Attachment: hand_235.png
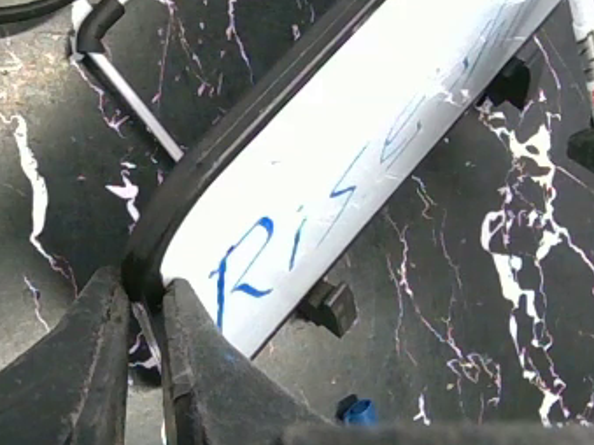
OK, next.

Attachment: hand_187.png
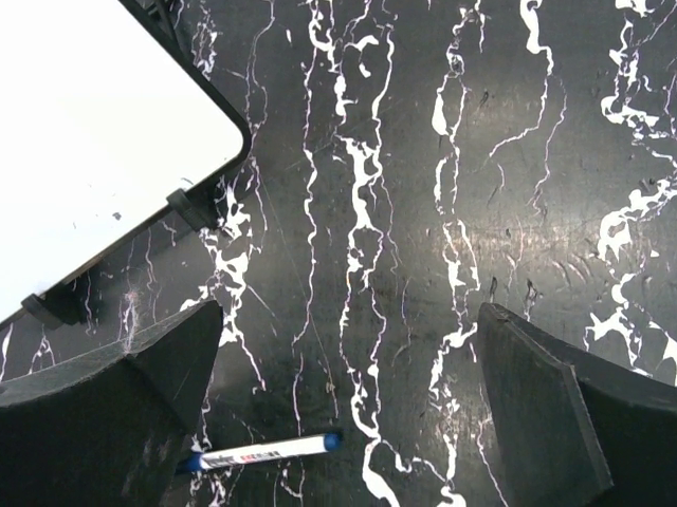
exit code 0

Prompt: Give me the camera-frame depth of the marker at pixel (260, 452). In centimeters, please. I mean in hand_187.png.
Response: approx. 30.0cm

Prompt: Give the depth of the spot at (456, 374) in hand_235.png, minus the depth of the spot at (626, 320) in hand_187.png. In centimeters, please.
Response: 16.2cm

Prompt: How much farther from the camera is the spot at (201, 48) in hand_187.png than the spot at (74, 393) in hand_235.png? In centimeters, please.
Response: 28.4cm

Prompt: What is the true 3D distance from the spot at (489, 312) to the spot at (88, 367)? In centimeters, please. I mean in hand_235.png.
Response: approx. 34.1cm

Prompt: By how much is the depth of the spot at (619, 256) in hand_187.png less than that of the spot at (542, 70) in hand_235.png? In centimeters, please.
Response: 17.9cm

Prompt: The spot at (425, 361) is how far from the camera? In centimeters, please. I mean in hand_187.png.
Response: approx. 27.7cm

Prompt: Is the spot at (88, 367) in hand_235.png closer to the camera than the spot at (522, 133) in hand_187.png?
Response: yes

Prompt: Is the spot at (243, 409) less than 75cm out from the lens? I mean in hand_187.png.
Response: yes

